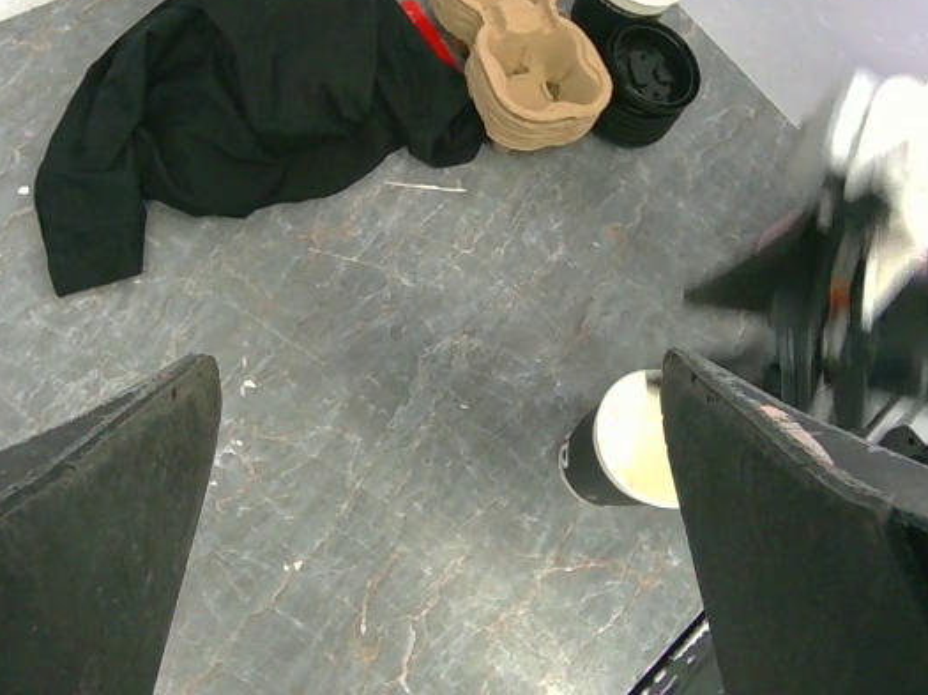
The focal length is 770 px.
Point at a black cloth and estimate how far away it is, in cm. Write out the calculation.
Position in the image: (276, 76)
Opposite edges: (49, 147), (410, 24)
Size in pixels = √((410 - 49)² + (147 - 24)²) = 381 px
Real size ≈ 29.8 cm
Depth = focal length · real size / size in pixels = 770 · 29.8 / 381 = 60.2 cm
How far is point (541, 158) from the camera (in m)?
0.688
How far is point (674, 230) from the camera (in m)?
0.690
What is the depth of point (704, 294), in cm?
41.7
